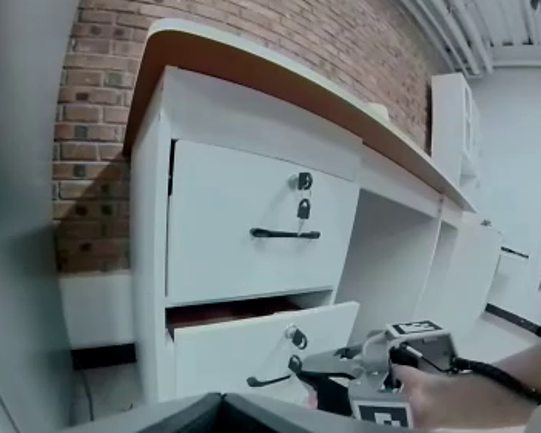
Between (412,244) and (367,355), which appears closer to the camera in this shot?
(367,355)

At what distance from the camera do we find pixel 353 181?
0.41m

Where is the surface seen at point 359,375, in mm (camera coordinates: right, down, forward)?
(106, 163, 213)

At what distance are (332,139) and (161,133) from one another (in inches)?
9.81

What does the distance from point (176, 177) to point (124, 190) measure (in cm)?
55.0

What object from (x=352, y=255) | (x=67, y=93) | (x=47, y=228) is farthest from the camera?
(x=352, y=255)

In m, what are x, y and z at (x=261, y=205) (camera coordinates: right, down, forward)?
(-0.011, -0.013, 0.290)

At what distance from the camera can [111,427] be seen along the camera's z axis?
0.147 ft

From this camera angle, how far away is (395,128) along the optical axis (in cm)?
36.6

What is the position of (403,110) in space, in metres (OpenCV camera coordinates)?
(0.944, -0.783, 1.635)

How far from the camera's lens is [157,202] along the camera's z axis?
0.746 feet

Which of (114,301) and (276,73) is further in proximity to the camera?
(114,301)

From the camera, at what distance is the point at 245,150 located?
28.3cm

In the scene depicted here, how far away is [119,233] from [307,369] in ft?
2.20

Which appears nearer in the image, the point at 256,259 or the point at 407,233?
the point at 256,259

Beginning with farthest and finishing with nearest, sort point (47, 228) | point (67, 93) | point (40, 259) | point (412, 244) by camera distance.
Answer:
point (412, 244), point (67, 93), point (47, 228), point (40, 259)

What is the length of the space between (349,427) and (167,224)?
0.23 metres

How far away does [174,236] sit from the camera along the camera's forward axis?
0.770ft

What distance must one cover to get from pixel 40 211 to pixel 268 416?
61.9 centimetres

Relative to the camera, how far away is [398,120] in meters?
1.60

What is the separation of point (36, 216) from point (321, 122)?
0.57m

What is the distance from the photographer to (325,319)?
316 millimetres

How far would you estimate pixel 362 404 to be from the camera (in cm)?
15.9
